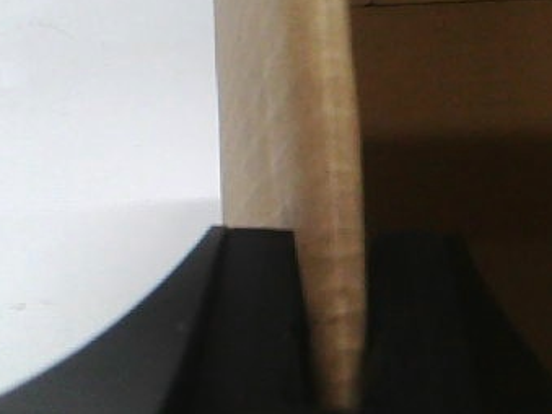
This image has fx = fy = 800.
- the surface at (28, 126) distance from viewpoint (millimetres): 390
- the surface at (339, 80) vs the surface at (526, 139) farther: surface at (526, 139)
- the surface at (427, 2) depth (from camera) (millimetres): 364
